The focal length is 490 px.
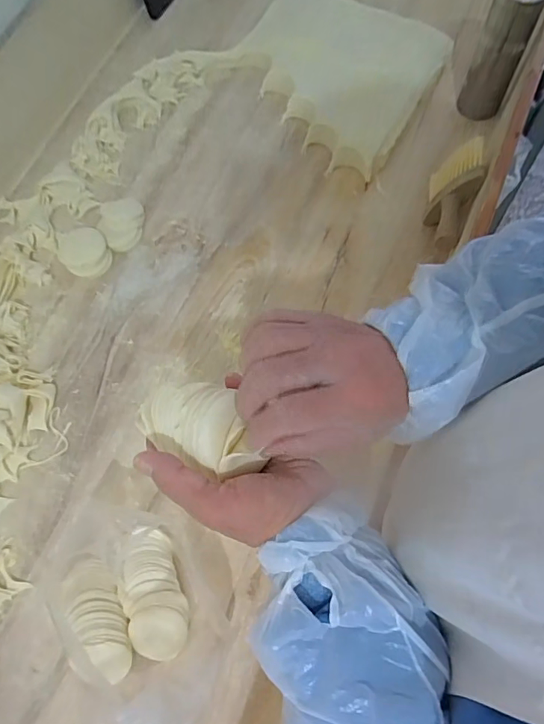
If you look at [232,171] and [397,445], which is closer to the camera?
[397,445]

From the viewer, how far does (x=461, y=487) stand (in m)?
0.252

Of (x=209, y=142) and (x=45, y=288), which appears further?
(x=209, y=142)

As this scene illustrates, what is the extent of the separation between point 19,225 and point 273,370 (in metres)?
0.603

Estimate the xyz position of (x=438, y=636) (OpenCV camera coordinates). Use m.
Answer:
(0.094, 0.157, 0.252)

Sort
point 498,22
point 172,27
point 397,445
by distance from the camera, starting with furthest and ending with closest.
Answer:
point 172,27
point 498,22
point 397,445

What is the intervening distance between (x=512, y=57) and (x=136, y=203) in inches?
21.22

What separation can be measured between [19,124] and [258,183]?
34.5 centimetres

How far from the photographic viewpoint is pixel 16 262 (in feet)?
2.174

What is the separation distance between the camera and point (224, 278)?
0.685 m

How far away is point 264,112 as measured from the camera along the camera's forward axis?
0.817m

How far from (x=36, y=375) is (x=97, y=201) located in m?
0.276

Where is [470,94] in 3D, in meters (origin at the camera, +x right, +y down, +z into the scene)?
(0.277, -0.357, 0.784)

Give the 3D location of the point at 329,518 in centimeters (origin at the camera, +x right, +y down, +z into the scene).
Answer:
(3.3, 9.2, 26.5)

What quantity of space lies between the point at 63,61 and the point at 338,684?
865 millimetres

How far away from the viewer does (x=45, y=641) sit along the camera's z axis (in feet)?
1.517

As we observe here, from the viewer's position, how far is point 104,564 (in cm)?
48.4

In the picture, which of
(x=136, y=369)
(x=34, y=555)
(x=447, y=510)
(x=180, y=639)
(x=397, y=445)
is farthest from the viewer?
(x=136, y=369)

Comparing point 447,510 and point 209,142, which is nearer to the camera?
point 447,510

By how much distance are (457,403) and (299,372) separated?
0.097m

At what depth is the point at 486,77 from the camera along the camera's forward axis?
2.526 feet

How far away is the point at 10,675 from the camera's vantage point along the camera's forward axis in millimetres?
444

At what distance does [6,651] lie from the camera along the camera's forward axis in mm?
455
